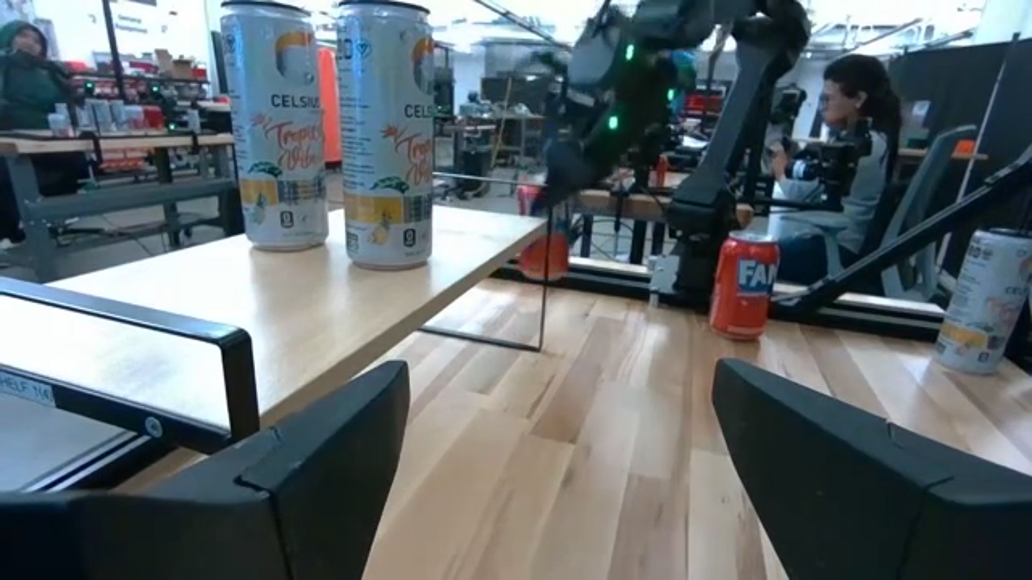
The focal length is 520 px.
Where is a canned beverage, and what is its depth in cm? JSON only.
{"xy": [990, 292], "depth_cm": 52.9}
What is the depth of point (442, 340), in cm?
59.3
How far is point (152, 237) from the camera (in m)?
3.27
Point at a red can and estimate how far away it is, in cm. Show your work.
Position in the image: (747, 266)
Edge pixels: (733, 337), (754, 234)
Span in the image = sqrt((754 - 733)^2 + (337 - 234)^2) = 105 px
Actual span ≈ 12.6 cm
Depth = focal length * actual span / span in the image = 520 * 12.6 / 105 = 62.4 cm
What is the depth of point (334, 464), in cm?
7.3
